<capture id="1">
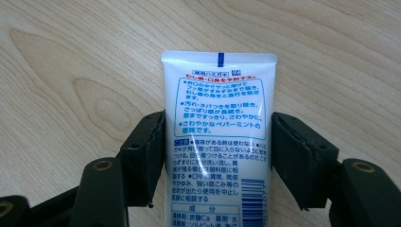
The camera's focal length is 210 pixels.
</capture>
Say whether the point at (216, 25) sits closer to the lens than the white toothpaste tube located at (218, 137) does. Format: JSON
{"estimate": false}
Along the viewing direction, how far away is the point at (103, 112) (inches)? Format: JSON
{"estimate_in": 4.5}
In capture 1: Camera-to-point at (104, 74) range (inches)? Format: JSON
{"estimate_in": 4.7}
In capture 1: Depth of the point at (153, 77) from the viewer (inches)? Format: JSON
{"estimate_in": 4.7}
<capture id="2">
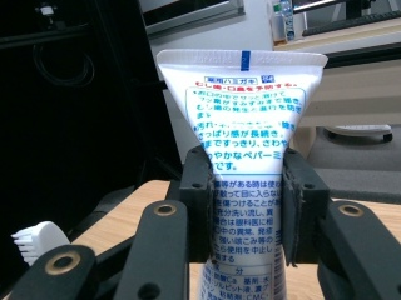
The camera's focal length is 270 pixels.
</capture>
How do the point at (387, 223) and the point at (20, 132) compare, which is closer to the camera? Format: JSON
{"estimate": "point at (387, 223)"}
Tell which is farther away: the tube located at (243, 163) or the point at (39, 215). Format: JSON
{"estimate": "point at (39, 215)"}
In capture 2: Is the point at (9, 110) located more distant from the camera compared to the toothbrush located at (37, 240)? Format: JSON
{"estimate": true}
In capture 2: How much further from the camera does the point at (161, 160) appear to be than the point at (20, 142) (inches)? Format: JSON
{"estimate_in": 15.4}
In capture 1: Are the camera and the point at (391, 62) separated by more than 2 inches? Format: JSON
{"estimate": true}
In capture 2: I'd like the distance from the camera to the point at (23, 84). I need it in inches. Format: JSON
{"estimate_in": 41.8}
